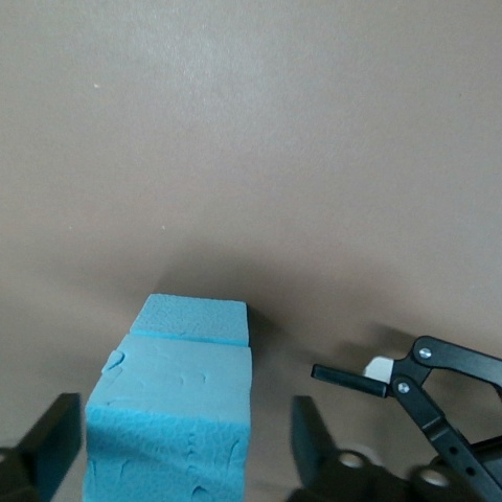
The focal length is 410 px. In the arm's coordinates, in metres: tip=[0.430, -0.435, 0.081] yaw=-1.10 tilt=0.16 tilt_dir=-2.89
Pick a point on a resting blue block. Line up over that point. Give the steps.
Resting blue block: pixel (168, 316)
Spot straight below the gripper: (187, 408)
Error right in the image ≈ -0.014 m
Error up in the image ≈ 0.016 m
Image right, in the arm's axes = (cos(yaw), sin(yaw)) = (cos(-1.10), sin(-1.10)) = (0.454, -0.891)
Image up, in the arm's axes = (-sin(yaw), cos(yaw)) = (0.891, 0.454)
Move = error right · image right + error up · image up = -0.014 · (0.454, -0.891) + 0.016 · (0.891, 0.454) = (0.008, 0.020) m
Goal = tip + move = (0.430, -0.435) + (0.008, 0.020) = (0.438, -0.415) m
Distance to move = √(0.008² + 0.020²) = 0.022 m
Lined up before moving (within 0.02 m)? 0.022 ≥ 0.02, so no
